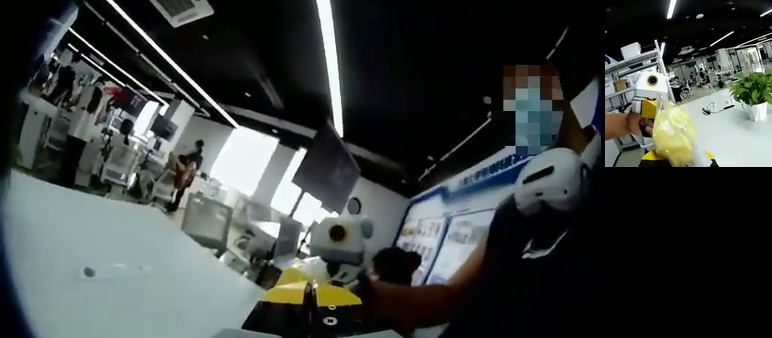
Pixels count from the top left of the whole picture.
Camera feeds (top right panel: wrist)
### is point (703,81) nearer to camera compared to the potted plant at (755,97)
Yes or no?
no

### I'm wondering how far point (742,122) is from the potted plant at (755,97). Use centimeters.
26.0

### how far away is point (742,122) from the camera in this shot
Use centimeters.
75.0

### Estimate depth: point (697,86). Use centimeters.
566.2

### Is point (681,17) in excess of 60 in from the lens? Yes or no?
yes

